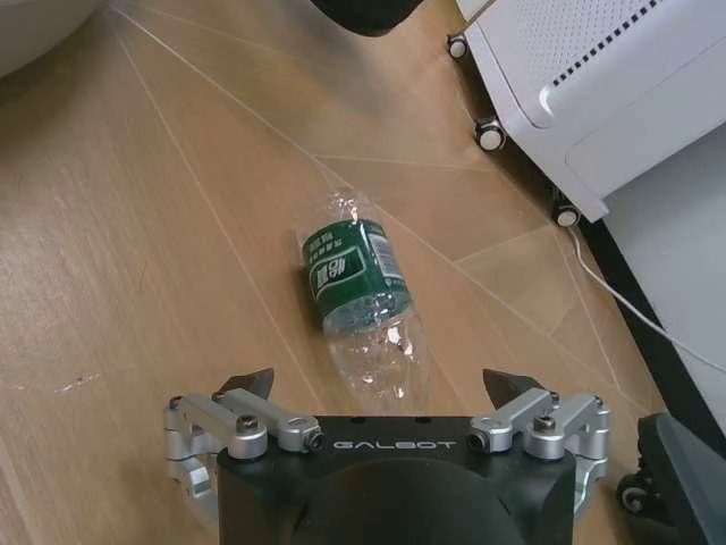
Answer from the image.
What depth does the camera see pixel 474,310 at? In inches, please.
18.6
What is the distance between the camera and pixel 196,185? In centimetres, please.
29.1
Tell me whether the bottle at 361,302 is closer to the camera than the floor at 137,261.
Nope
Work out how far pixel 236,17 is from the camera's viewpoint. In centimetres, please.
44.3
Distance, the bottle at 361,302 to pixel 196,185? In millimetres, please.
133
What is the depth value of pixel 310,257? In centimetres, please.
29.5
